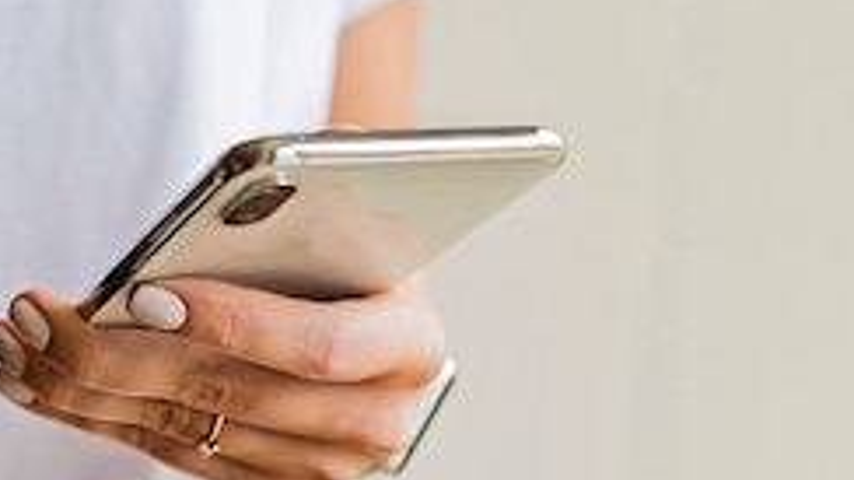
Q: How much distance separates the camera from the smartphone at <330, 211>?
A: The smartphone at <330, 211> sits about 88.9 centimetres away.
